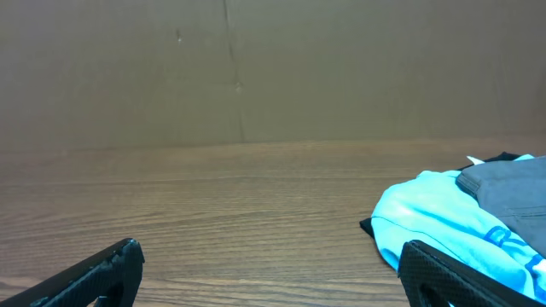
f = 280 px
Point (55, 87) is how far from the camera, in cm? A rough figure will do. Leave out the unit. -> 61
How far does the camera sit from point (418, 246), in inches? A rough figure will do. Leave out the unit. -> 3
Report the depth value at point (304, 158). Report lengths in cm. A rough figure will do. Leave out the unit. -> 56
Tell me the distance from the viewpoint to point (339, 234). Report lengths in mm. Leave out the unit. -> 359
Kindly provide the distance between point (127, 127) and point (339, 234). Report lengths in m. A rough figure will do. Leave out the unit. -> 0.53
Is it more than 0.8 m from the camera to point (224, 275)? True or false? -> False
